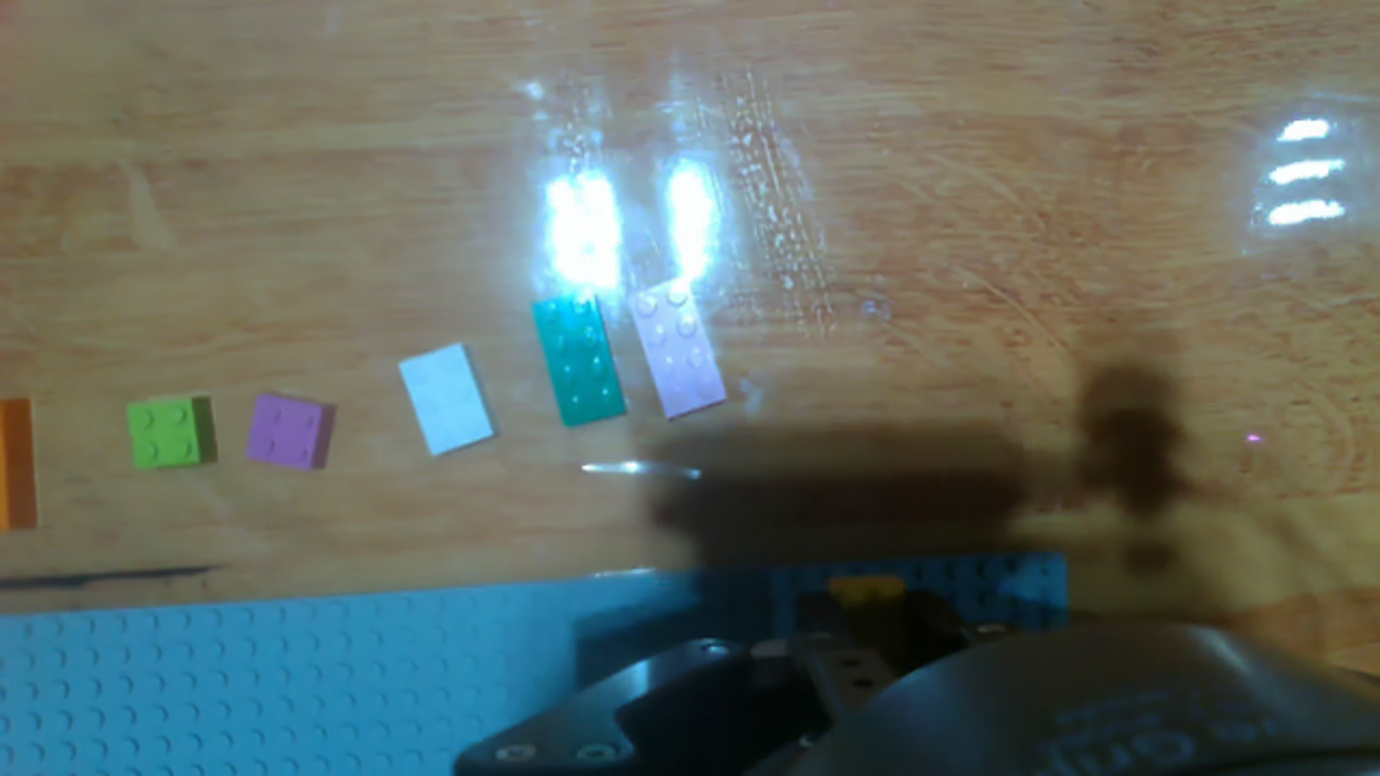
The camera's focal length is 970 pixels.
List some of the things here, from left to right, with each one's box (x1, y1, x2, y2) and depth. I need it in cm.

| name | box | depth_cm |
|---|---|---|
| blue lego baseplate | [0, 554, 1067, 776] | 25.2 |
| orange lego brick | [0, 399, 37, 532] | 24.5 |
| lime green lego brick | [127, 397, 216, 468] | 24.0 |
| purple lego brick | [246, 394, 334, 470] | 24.1 |
| lavender lego brick | [399, 343, 494, 457] | 24.1 |
| teal lego brick | [533, 293, 625, 427] | 24.4 |
| purple lego brick | [632, 280, 727, 418] | 24.4 |

